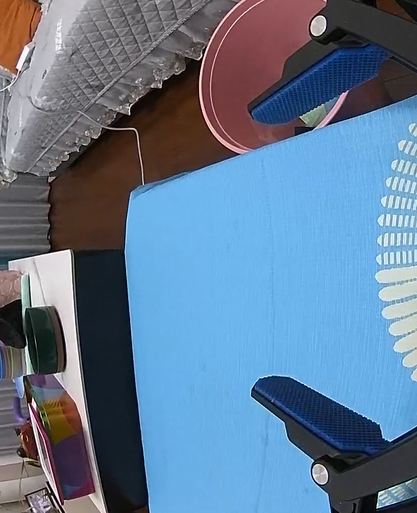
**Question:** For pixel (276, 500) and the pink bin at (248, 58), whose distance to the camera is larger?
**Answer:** pink bin at (248, 58)

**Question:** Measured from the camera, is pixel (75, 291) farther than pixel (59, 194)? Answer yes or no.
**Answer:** no

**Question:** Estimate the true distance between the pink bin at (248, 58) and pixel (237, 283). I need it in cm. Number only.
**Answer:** 35

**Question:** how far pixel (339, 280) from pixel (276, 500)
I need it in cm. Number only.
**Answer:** 27

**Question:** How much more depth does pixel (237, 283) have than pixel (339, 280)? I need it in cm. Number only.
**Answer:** 9

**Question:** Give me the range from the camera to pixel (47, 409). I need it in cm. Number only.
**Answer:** 47

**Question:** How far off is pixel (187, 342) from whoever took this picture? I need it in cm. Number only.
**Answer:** 41

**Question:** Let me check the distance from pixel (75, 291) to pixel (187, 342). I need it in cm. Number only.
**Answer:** 21

